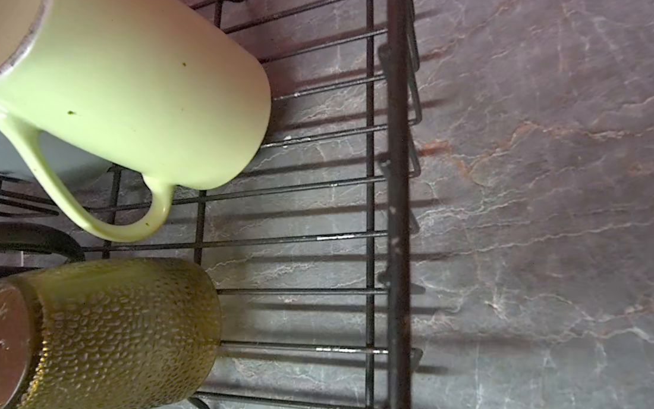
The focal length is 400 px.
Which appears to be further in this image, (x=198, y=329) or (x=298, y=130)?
(x=298, y=130)

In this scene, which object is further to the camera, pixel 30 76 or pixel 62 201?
pixel 62 201

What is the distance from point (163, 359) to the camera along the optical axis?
0.653 ft

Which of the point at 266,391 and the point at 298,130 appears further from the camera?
the point at 298,130

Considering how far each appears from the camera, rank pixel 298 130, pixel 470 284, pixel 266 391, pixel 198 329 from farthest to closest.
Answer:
pixel 298 130, pixel 266 391, pixel 198 329, pixel 470 284

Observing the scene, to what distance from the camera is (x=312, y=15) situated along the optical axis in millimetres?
269

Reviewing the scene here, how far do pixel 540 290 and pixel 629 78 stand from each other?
0.100 metres

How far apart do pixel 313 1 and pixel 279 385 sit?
0.223m

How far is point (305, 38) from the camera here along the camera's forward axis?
26.8 centimetres

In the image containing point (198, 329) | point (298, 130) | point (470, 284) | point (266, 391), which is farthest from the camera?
point (298, 130)

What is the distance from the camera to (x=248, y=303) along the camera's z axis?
0.251 m

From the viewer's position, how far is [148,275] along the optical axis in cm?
20.9

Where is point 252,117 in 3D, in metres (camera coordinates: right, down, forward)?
(-0.038, -0.043, 0.225)

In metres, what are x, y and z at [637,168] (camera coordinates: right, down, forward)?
(0.137, -0.015, 0.157)

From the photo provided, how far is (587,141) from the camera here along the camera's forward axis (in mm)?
170

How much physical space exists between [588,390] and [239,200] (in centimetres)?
21.5

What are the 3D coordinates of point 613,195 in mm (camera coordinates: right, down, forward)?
(127, -4, 160)

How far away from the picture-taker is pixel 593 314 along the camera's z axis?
15.6cm

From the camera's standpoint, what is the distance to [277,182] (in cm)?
25.7

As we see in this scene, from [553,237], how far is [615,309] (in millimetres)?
38

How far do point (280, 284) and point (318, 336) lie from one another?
3.8 centimetres

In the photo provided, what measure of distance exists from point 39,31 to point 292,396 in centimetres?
18.6

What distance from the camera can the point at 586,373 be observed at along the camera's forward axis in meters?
0.154
